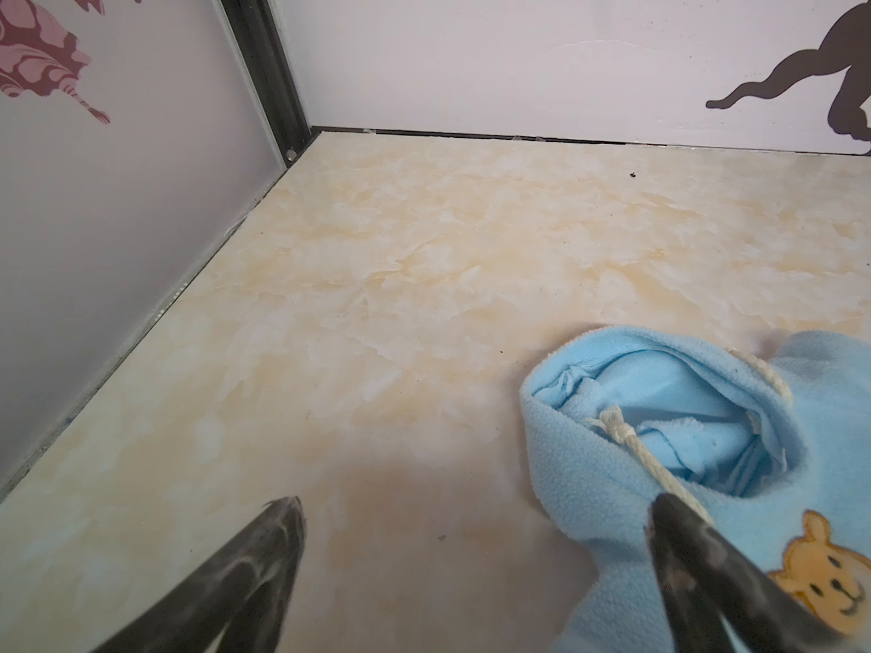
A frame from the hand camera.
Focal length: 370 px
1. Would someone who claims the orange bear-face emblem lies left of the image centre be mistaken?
Yes
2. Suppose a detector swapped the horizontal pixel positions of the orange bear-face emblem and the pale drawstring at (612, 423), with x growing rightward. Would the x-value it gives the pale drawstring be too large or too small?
Too large
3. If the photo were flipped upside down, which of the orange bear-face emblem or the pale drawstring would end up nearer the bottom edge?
The pale drawstring
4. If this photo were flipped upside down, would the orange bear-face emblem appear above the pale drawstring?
Yes
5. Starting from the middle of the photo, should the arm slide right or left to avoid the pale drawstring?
Left
